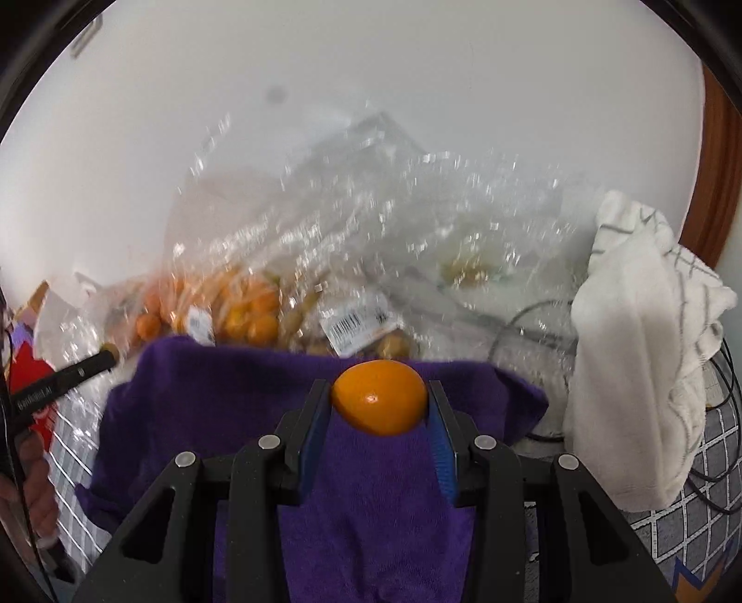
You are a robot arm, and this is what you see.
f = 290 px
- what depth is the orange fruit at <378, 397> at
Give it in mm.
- Approximately 99 mm
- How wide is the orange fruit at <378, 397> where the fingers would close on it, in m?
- Approximately 0.037 m
